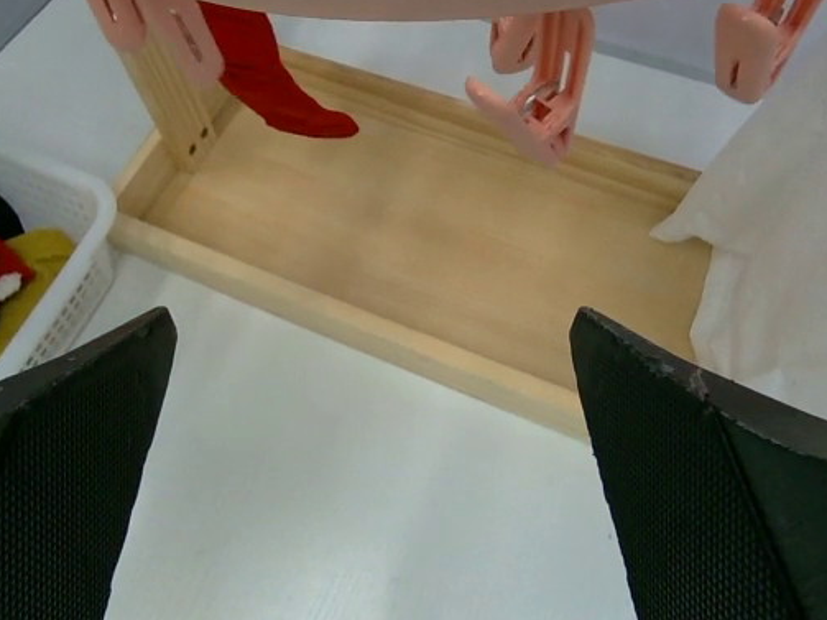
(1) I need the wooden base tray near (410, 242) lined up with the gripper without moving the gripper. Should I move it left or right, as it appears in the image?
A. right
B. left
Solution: B.
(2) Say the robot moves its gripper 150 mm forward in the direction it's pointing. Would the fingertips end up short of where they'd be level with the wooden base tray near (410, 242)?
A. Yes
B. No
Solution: A.
